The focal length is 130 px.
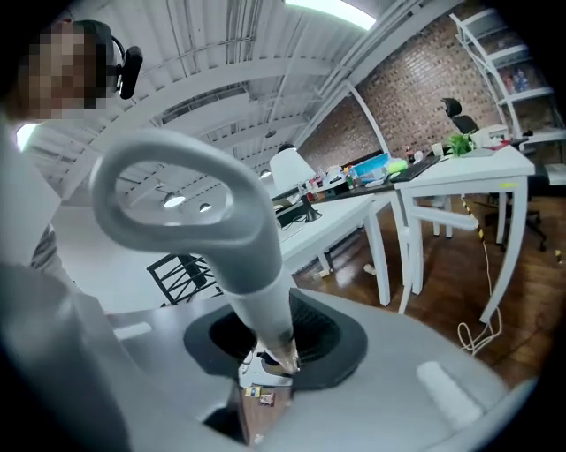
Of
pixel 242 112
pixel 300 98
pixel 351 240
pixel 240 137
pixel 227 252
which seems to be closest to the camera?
pixel 227 252

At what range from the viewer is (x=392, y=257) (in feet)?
3.347

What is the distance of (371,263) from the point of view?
3.648 feet

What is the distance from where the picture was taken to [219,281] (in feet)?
0.233

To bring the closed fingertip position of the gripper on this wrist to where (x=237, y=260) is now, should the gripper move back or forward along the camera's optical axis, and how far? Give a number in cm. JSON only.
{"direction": "back", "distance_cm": 3.8}

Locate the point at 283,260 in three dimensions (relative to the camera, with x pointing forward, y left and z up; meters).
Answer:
(0.440, -0.012, -0.136)

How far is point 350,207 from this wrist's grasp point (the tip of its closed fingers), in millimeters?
561

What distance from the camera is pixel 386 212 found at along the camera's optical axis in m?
1.860

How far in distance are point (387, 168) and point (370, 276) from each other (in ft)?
2.947

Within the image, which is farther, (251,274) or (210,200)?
(210,200)

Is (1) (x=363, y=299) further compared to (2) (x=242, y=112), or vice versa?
(2) (x=242, y=112)

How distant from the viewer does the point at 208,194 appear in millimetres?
5306

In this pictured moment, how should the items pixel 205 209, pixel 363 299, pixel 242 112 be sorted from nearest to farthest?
pixel 363 299, pixel 242 112, pixel 205 209

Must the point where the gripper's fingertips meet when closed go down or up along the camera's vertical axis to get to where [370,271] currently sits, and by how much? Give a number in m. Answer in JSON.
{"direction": "down", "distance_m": 0.391}

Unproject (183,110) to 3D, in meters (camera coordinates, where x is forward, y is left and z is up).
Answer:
(1.356, 1.407, 1.611)

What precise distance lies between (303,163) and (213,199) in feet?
18.465

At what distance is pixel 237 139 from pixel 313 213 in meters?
3.283

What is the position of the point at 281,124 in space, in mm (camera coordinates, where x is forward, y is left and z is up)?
(3265, -53, 2678)

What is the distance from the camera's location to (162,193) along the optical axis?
356.7 cm

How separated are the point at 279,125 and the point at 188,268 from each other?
13.440 ft

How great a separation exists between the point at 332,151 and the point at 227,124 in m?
2.804

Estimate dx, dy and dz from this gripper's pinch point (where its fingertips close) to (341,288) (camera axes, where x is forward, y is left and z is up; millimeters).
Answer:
(944, -557, -549)

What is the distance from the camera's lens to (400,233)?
62.5cm

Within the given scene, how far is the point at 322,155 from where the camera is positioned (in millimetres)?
3862

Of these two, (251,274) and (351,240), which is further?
(351,240)

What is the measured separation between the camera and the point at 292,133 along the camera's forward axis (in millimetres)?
4495

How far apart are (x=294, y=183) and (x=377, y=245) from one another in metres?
0.520
